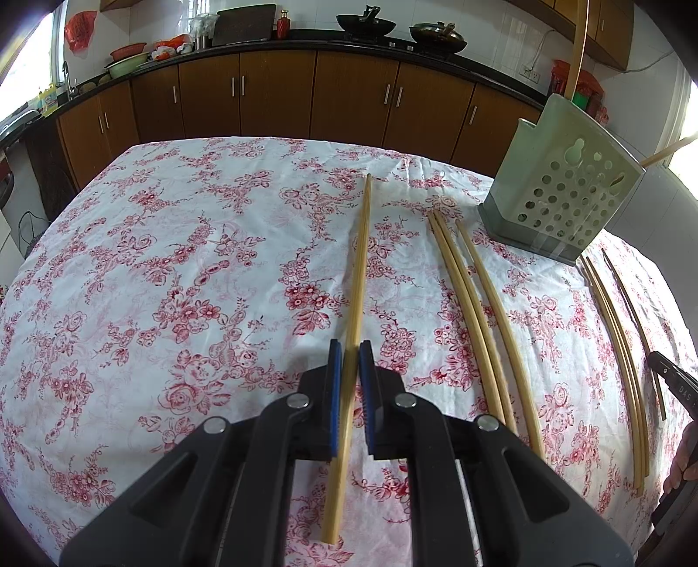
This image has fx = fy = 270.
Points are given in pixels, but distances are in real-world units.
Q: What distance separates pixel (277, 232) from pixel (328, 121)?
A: Estimated: 1.235 m.
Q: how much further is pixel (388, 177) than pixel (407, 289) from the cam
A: Something like 0.087 m.
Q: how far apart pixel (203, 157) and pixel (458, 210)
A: I get 0.276 m.
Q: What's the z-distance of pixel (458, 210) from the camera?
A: Its depth is about 0.233 m.
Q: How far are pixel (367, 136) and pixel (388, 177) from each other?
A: Best guess: 1.145 m.
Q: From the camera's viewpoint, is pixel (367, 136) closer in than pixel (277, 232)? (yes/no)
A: no
